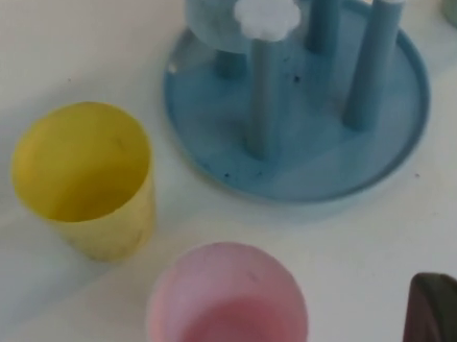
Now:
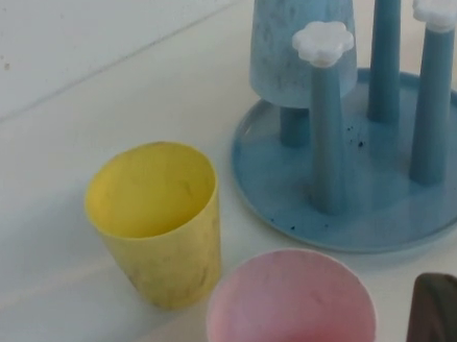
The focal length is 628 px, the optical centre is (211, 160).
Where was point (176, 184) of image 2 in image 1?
[108, 141]
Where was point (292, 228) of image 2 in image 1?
[226, 176]
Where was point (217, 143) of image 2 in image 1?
[149, 70]
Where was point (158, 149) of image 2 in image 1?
[88, 110]
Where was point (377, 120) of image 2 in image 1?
[314, 51]
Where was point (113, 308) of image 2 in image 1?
[46, 259]
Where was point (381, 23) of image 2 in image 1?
out of view
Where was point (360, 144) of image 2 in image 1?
[296, 79]
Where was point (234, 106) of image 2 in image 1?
[166, 24]
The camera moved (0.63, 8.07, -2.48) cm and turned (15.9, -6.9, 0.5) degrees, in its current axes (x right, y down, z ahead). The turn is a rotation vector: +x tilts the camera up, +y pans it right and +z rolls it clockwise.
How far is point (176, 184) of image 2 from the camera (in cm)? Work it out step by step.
Match in image 1: (108, 141)
Lens distortion: small
With the camera's turn undone = (108, 141) rotated by (-15.9, 6.9, -0.5) degrees = (184, 318)
Shift in y = 318 - 184 = 134 px
Pixels from centre = 318 - 160 = 158 px
Depth = (focal length * move down - pixels from centre * move ahead) / shift = (628 * 8.07 - 158 * (-2.48)) / 134 = (5067.96 - (-391.84)) / 134 = 5459.8 / 134 = 40.7 cm
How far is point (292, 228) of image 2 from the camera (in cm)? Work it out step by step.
Match in image 1: (226, 176)
Lens distortion: small
With the camera's turn undone = (226, 176) rotated by (-15.9, 6.9, -0.5) degrees = (306, 357)
Shift in y = 357 - 228 = 129 px
Pixels from centre = 357 - 160 = 197 px
Depth = (focal length * move down - pixels from centre * move ahead) / shift = (628 * 8.07 - 197 * (-2.48)) / 129 = (5067.96 - (-488.56)) / 129 = 5556.52 / 129 = 43.1 cm
